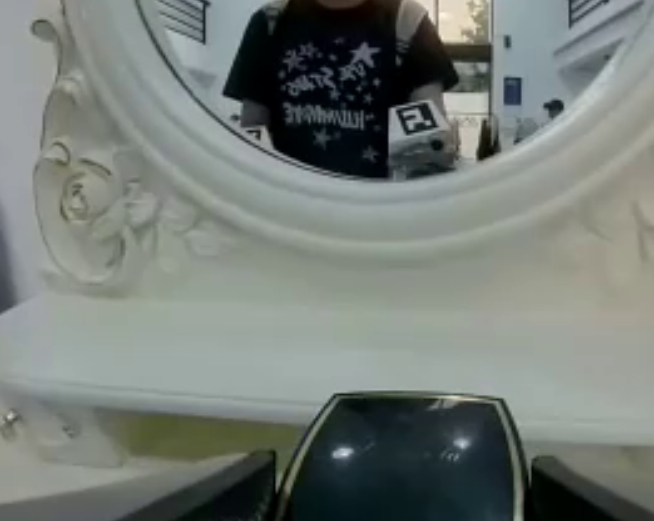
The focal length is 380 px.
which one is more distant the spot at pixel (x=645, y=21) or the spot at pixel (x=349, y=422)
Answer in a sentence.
The spot at pixel (x=645, y=21) is further.

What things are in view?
A white framed mirror, a white ledge, a person's reflection, and a dark glossy gripper part.

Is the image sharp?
No, it is somewhat blurry and low in detail.

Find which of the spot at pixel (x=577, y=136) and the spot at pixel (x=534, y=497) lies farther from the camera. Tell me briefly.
Farther: the spot at pixel (x=577, y=136)

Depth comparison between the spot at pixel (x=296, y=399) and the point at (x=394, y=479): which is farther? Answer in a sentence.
That would be the spot at pixel (x=296, y=399).

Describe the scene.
The camera faces an ornate white mirror above a white ledge. The mirror reflects a person in a black printed T-shirt with a black-and-white marker near each hand, in a bright room. A dark, glossy part with a light-colored rim, probably the gripper's, fills the bottom of the view.

